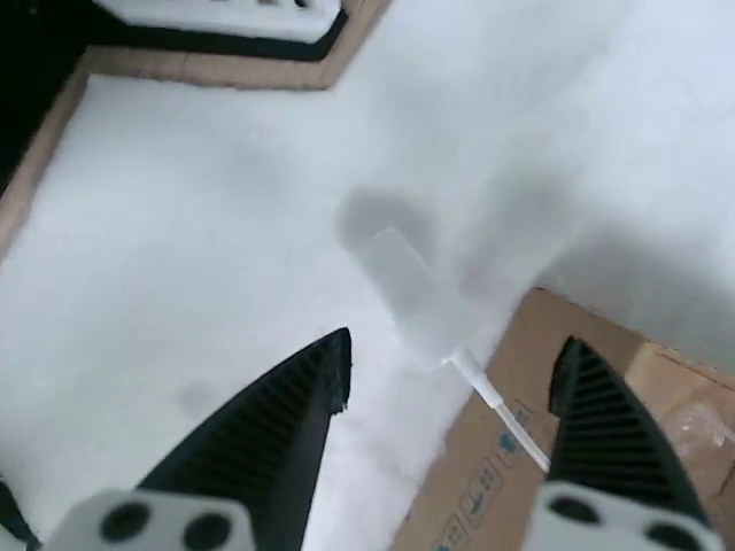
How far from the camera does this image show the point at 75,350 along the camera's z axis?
161mm

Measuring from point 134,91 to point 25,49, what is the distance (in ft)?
0.093

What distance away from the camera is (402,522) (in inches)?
8.53

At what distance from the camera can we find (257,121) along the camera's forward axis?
16.4 centimetres

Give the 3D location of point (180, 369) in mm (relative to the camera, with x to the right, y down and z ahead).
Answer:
(-66, 31, 173)

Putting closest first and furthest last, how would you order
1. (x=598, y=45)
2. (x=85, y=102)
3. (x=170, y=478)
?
(x=170, y=478)
(x=85, y=102)
(x=598, y=45)

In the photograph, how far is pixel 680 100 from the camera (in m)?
0.220

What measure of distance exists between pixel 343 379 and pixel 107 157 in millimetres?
96

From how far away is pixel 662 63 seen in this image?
0.702 ft

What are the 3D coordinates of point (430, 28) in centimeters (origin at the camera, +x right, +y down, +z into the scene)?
(1.8, -8.6, 17.9)

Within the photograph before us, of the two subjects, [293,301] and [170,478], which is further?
[293,301]

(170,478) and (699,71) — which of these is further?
(699,71)

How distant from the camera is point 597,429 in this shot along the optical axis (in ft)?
0.312

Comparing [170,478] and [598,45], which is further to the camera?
[598,45]

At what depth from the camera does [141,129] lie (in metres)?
0.154

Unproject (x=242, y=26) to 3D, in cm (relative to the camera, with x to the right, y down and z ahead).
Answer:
(-3.8, -6.9, 14.5)

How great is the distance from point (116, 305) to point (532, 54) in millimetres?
170

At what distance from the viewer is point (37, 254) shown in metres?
0.151

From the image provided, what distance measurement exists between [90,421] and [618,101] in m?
0.228

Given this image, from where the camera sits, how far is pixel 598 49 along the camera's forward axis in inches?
8.00

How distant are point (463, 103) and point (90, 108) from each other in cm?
12.2

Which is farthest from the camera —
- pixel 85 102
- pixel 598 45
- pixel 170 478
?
pixel 598 45

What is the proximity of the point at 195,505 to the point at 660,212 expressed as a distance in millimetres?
224
